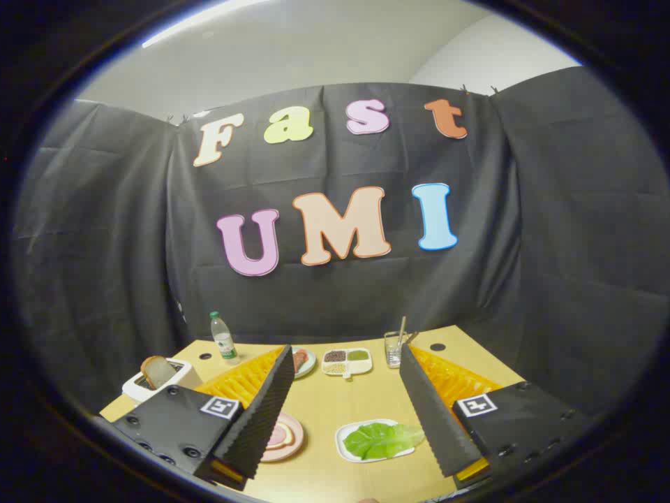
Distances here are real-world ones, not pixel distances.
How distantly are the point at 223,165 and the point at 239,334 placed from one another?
921 millimetres

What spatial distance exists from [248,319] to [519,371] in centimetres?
135.0

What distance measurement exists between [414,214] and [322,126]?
2.012ft

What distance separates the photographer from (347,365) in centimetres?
64.6

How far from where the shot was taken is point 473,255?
31.89 inches

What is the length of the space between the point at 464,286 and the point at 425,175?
0.560 meters

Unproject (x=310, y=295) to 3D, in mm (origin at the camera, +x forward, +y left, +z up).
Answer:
(921, 101, -207)

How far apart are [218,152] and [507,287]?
1561mm

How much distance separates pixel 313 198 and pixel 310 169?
14.8 centimetres

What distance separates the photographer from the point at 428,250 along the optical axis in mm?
867

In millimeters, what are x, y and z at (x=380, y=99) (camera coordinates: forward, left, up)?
(858, -195, 847)

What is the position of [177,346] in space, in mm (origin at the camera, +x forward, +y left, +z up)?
(868, 822, -538)

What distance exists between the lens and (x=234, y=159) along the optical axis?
0.939 meters

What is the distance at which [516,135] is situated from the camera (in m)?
0.660

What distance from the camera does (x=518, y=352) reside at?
2.411 ft

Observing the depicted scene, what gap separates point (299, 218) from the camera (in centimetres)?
91.2

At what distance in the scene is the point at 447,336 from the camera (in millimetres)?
774

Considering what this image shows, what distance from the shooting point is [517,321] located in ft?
2.539
